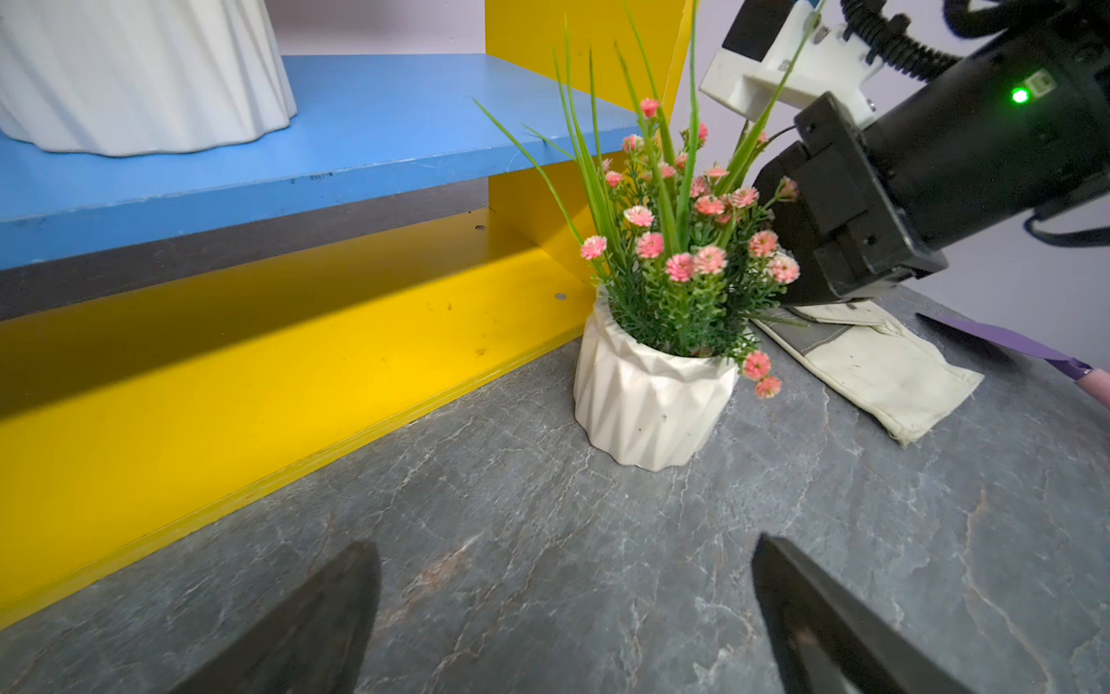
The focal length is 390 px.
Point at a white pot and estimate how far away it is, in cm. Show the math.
Pixel: (649, 398)
Edge pixels: (578, 362), (711, 430)
Size in pixels = sqrt((711 - 578)^2 + (430 - 362)^2) = 149 px
Real size: about 8.0 cm
Depth = focal length * real size / size in pixels = 390 * 8.0 / 149 = 20.9 cm
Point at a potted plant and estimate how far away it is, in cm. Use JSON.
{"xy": [684, 254], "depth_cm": 15.0}
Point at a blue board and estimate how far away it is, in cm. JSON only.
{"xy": [391, 131], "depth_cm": 17.6}
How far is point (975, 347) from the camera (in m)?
0.360
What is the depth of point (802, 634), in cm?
7.9
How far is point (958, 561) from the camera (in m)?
0.213
